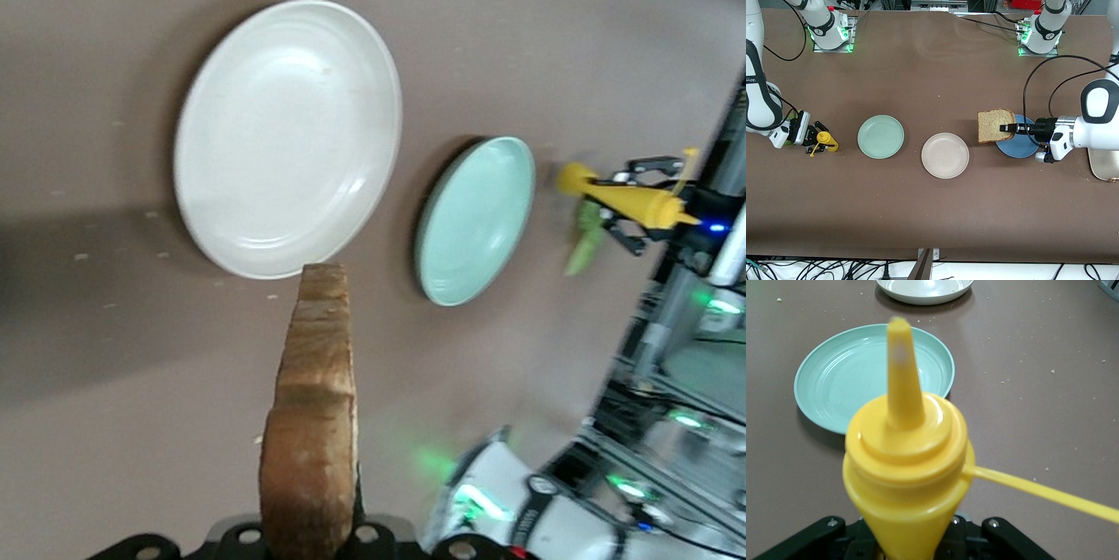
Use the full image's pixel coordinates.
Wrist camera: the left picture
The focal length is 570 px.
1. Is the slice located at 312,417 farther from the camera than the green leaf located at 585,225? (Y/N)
N.
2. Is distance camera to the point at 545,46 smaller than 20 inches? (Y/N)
N.
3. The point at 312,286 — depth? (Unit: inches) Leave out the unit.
7.3
